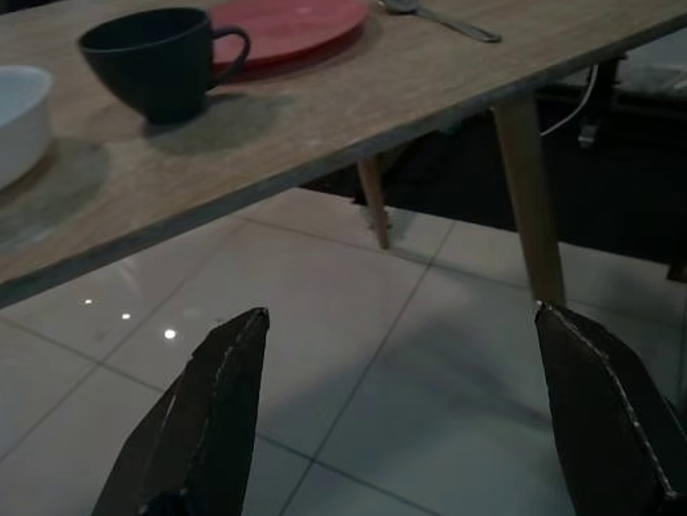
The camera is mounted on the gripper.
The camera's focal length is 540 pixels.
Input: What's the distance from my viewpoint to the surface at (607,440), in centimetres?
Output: Roughly 8cm.
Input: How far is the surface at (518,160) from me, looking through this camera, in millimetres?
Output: Roughly 622mm.
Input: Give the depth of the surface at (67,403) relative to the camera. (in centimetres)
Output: Roughly 112cm.
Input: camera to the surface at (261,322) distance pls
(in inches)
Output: Roughly 4in.
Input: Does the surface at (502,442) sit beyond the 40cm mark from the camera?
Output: Yes.
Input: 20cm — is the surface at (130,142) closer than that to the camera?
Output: No.
